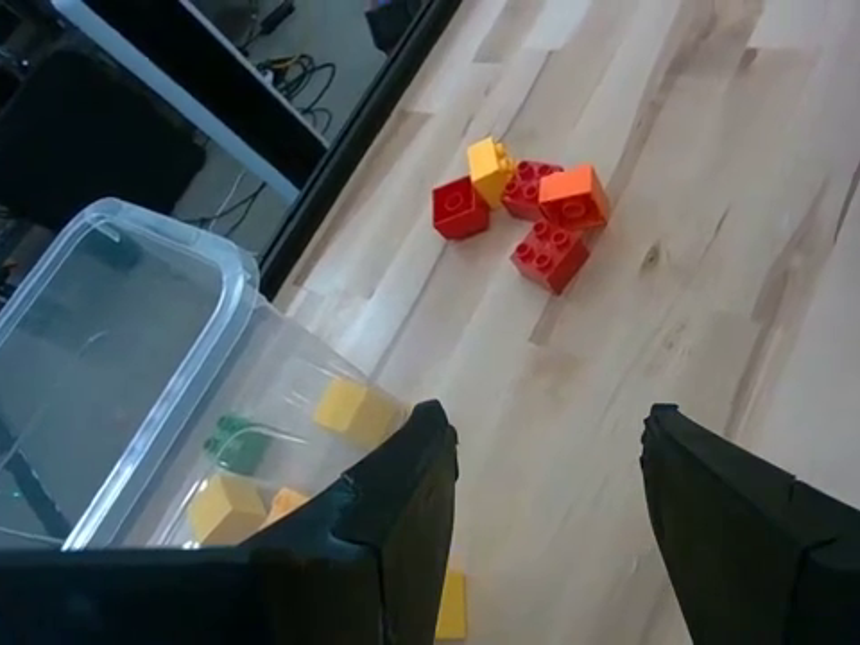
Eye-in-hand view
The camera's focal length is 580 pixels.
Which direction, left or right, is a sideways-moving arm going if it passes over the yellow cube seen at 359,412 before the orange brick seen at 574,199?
Right
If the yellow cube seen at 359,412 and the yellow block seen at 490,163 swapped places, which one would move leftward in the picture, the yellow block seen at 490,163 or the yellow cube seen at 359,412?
The yellow block
